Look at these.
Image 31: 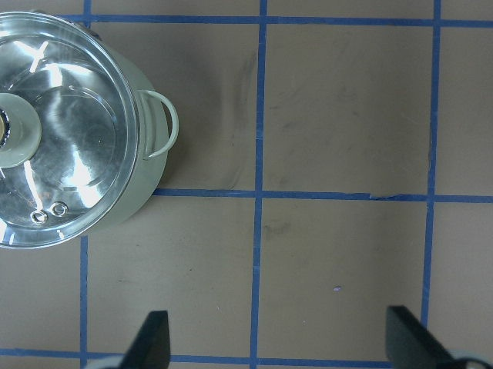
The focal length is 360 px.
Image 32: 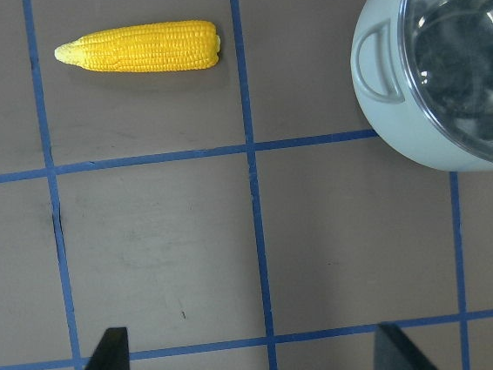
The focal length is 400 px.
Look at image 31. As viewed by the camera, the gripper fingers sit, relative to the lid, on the right.
